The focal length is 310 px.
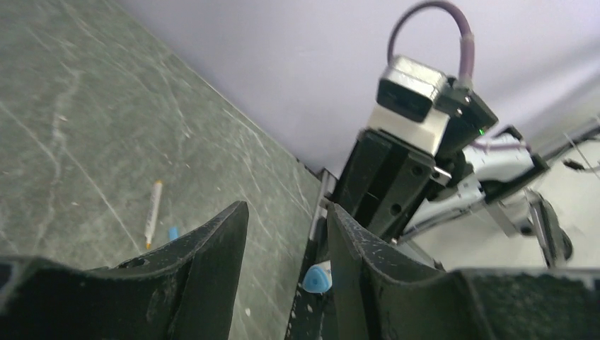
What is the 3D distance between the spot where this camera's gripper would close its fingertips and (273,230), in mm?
452

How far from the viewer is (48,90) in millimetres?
443

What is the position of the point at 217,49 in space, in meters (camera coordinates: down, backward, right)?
(-0.299, -0.746, -0.200)

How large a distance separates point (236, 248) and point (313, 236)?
1.794 ft

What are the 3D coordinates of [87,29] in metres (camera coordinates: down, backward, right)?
(-0.267, -0.566, -0.397)

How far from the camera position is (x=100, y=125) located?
1.533ft

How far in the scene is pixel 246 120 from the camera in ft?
2.465

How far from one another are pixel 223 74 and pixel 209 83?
2.31 inches

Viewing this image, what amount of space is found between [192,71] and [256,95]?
163mm

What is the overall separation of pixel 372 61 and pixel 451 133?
457 millimetres

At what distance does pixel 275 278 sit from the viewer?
523 mm

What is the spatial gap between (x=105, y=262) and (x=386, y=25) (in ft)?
2.154

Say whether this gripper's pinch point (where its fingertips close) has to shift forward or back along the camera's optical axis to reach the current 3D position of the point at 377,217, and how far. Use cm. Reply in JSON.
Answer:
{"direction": "forward", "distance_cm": 7.8}

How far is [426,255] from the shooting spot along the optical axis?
1.014 meters

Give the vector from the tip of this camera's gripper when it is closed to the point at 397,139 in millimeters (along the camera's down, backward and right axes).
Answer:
(-42, -87, 82)

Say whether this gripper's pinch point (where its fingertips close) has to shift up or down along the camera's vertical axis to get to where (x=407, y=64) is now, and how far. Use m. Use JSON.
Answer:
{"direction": "up", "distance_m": 0.095}

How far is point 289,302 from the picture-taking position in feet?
1.683

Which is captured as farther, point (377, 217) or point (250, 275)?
point (250, 275)

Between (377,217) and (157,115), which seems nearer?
(377,217)

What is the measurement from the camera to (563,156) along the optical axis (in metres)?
0.684

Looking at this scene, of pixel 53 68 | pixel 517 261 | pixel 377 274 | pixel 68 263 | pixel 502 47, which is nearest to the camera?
pixel 377 274

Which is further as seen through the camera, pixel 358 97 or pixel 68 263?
pixel 358 97

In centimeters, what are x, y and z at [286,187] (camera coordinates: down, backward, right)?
(3.5, -70.0, -3.0)

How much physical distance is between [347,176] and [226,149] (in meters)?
0.440

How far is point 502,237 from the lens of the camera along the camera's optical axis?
1.097 m

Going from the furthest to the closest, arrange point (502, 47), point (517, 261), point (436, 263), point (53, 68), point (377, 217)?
point (517, 261)
point (436, 263)
point (502, 47)
point (53, 68)
point (377, 217)

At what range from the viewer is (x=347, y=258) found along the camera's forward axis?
0.293 feet
